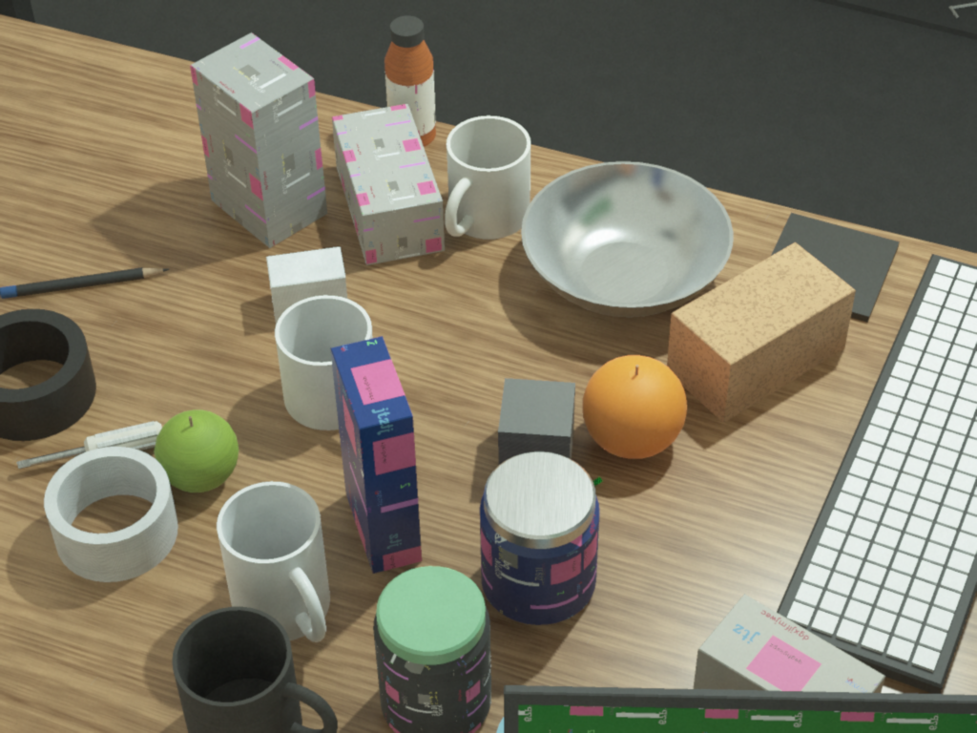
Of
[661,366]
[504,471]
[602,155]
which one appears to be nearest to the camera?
[504,471]

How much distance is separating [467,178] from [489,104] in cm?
115.1

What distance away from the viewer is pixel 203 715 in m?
1.277

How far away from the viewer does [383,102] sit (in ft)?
9.119

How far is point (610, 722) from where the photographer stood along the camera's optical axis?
3.731ft

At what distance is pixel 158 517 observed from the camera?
4.677ft

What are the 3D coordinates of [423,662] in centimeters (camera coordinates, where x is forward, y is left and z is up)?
(126.4, 4.4, -19.8)

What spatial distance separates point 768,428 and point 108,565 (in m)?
0.538

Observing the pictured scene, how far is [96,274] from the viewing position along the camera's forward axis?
1656mm

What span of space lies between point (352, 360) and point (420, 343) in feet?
0.818

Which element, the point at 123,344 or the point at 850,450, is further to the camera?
the point at 123,344

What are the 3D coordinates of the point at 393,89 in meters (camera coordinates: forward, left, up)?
(1.733, 0.087, 0.255)

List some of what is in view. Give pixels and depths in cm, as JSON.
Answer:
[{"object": "box", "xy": [260, 138], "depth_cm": 160.0}]

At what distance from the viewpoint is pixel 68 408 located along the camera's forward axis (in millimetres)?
1536

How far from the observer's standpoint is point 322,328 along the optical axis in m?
1.562

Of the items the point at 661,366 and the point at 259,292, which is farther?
the point at 259,292

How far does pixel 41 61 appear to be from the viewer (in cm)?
187.6

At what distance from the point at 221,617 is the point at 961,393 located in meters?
0.633
